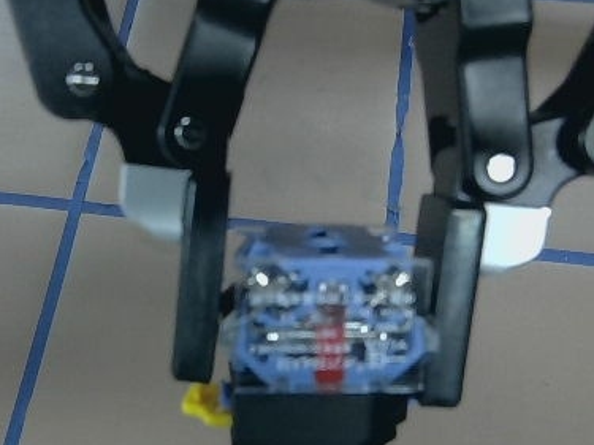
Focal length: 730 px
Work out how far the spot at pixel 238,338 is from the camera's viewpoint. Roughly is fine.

6 inches.

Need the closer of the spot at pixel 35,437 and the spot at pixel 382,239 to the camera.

The spot at pixel 382,239.

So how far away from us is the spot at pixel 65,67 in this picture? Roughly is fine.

5 inches.

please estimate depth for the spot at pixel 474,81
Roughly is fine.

5 inches.

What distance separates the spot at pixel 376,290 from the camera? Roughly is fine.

6 inches.

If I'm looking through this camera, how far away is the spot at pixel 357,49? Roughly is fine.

24 inches.

